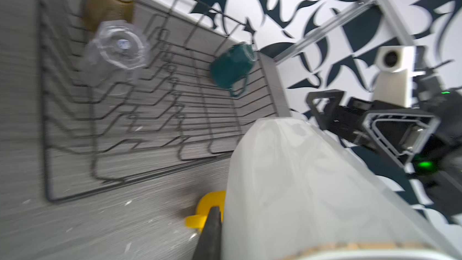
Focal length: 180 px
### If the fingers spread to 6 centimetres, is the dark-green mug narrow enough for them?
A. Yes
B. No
B

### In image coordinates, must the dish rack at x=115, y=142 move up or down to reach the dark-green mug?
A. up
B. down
A

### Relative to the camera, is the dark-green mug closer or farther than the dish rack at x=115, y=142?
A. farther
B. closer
A

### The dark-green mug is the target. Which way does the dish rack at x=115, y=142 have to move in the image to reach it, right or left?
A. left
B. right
B

